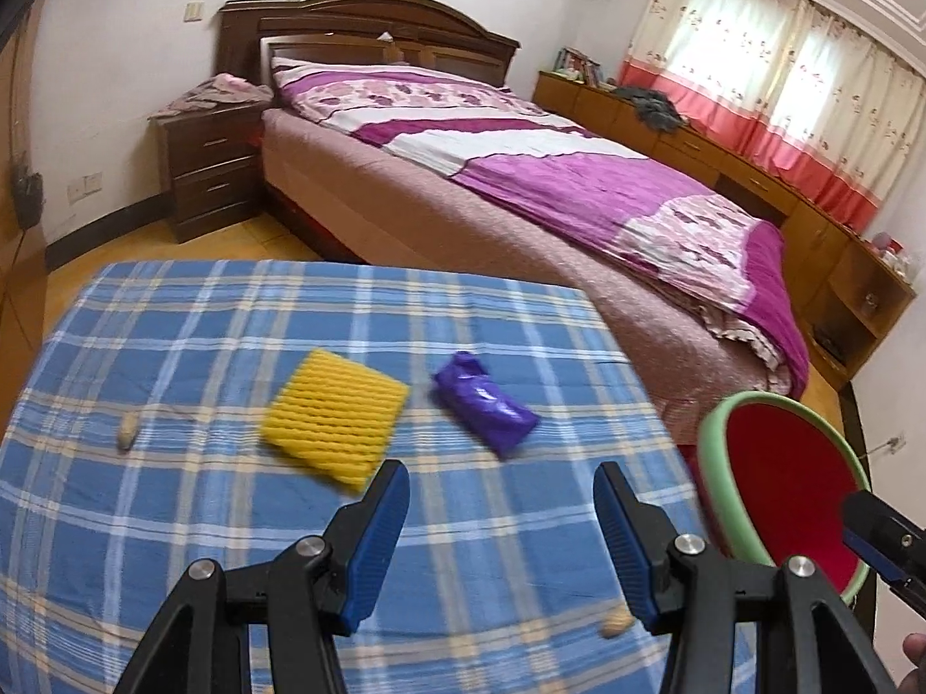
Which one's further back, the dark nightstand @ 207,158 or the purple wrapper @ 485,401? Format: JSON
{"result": "dark nightstand"}
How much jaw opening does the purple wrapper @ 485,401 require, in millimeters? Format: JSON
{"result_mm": 36}
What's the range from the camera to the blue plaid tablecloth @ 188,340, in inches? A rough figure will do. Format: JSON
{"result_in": 9}
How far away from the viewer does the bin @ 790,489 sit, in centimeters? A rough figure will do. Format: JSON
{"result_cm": 38}
